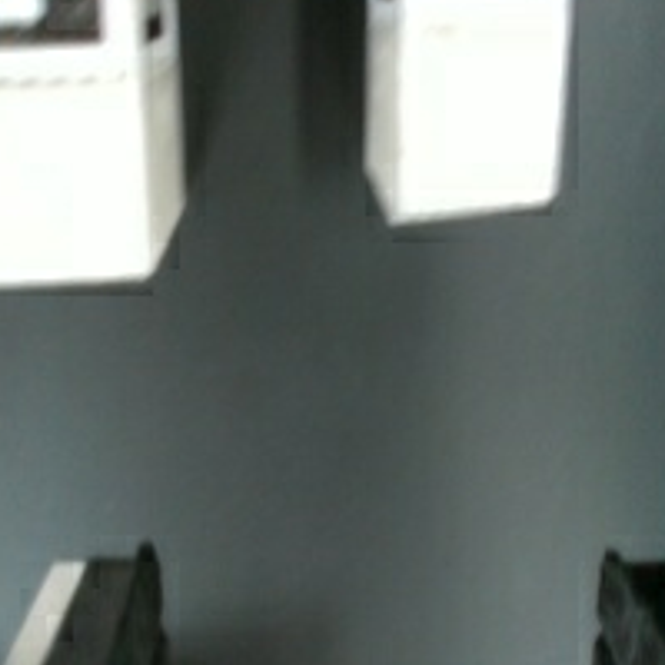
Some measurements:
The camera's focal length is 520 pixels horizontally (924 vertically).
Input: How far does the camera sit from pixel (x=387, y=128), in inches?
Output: 3.9 inches.
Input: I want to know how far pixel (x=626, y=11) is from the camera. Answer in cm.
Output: Pixel (x=626, y=11) sits about 12.0 centimeters away.
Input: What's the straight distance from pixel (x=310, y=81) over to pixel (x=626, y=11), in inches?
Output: roughly 2.9 inches
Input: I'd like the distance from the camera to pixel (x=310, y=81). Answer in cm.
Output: It's about 11.6 centimeters away.
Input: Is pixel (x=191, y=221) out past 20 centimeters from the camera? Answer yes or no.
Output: No.
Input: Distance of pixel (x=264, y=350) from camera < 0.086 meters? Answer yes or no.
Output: No.
